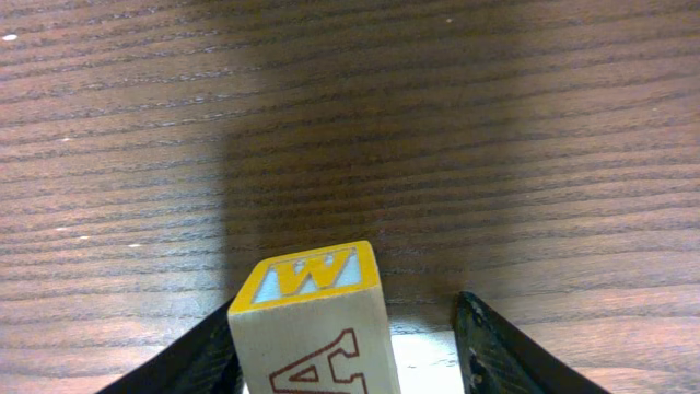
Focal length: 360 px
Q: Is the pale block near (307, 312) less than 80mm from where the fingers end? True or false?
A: True.
